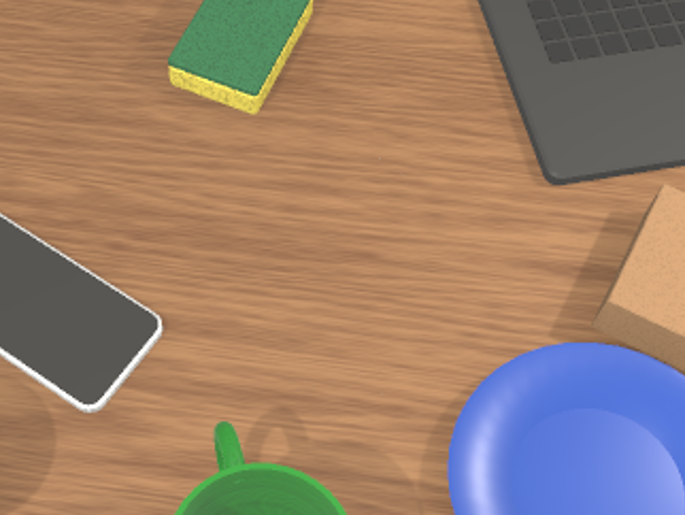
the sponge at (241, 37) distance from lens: 73 cm.
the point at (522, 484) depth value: 62 cm.
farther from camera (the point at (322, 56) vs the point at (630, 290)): The point at (322, 56).
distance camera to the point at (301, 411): 63 cm.
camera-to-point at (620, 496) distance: 62 cm.
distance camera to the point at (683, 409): 64 cm.
